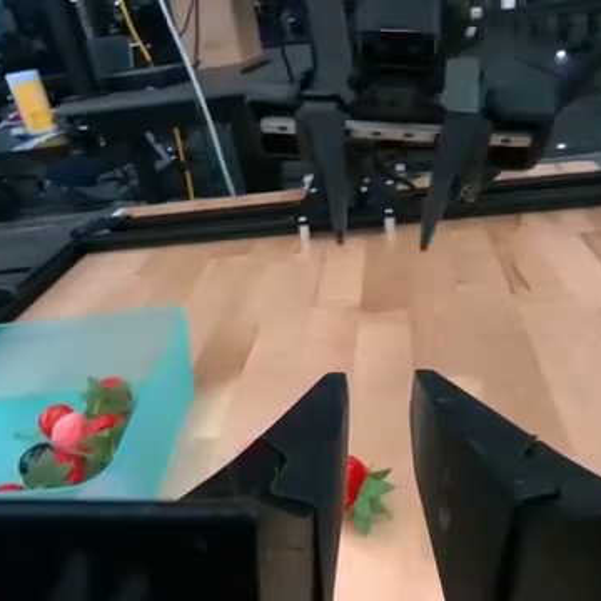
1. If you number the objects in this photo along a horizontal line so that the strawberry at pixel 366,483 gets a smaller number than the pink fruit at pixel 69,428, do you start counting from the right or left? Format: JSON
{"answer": "right"}
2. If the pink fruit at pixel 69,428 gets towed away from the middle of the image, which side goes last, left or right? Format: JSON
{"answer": "right"}
